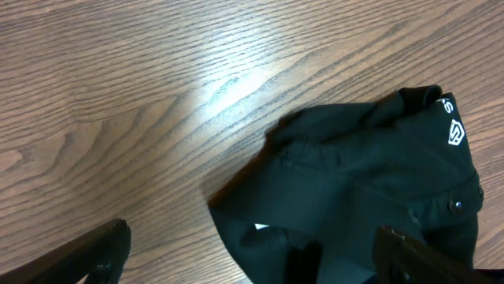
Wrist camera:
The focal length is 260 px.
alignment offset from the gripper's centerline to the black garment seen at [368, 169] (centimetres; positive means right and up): [+11.5, -6.3]
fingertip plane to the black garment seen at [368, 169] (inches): 5.7
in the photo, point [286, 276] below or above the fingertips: below
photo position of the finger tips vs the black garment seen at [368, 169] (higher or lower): lower
